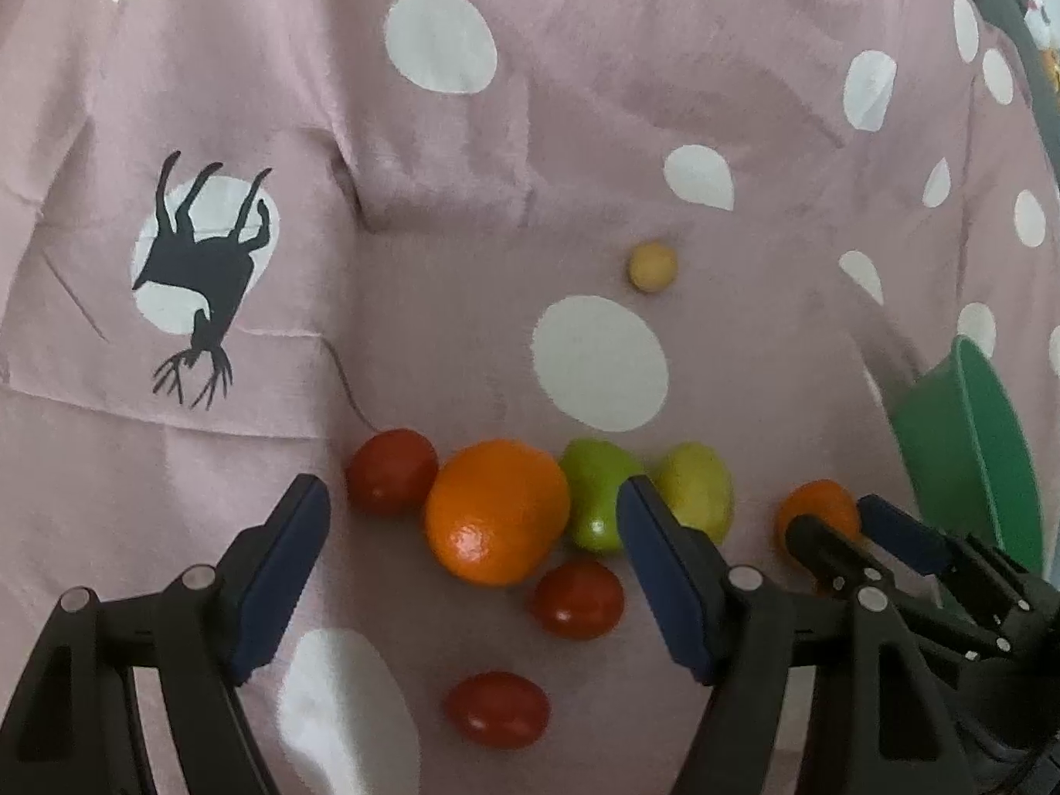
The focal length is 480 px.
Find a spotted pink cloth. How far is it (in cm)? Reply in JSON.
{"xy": [489, 76], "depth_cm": 22.4}
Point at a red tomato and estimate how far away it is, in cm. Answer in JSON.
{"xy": [502, 711], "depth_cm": 10.9}
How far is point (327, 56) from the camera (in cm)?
16.8
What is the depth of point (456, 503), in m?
0.126
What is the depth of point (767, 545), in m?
0.175
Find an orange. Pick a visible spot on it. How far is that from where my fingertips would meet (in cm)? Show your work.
Where the fingertips would meet: pixel (479, 484), depth ≈ 13.1 cm
Orange: pixel (498, 501), depth ≈ 12.5 cm
Forward = object depth − fingertip depth = 12.5 − 13.1 = -0.6 cm
Right of the fingertips ≈ 0.5 cm
Down from the fingertips ≈ 0.3 cm
Distance = √(forward² + right² + down²) = √((-0.6)² + 0.5² + 0.3²) = 0.8 cm
